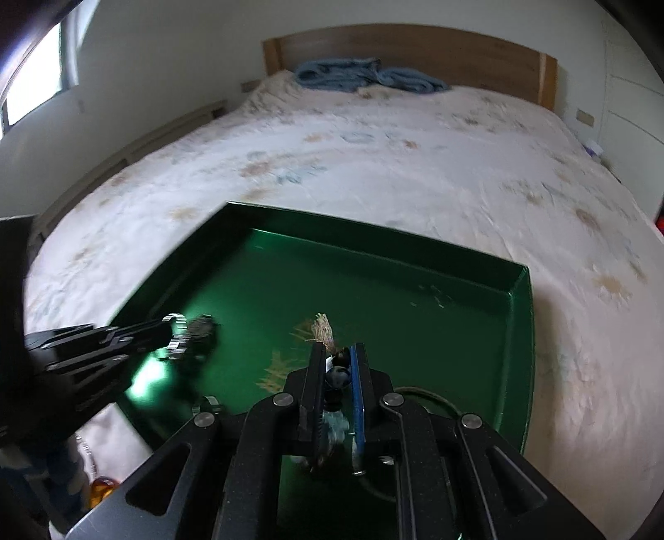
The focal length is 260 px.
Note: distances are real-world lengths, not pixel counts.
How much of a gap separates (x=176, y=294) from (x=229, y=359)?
3.95 inches

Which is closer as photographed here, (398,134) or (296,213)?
(296,213)

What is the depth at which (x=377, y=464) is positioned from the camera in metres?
0.112

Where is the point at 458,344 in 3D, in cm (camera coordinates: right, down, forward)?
(8.3, 4.2, 15.9)

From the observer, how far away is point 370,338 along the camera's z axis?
170mm

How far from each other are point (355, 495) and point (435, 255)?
176 mm

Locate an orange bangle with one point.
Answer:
(100,490)

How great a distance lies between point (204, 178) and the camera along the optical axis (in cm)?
41.5

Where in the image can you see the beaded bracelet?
[338,374]

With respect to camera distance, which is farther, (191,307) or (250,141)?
(250,141)

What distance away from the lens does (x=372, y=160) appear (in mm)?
377

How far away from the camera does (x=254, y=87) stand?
139.2cm

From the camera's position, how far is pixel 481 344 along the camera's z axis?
157 millimetres

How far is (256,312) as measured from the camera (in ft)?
0.631

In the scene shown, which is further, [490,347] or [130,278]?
[130,278]

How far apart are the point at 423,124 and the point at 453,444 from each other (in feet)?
2.414

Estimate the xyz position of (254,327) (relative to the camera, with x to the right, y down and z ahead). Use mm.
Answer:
(-62, 33, 182)

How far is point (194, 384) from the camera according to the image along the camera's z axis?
15.1cm

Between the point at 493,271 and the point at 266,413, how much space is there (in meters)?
0.185
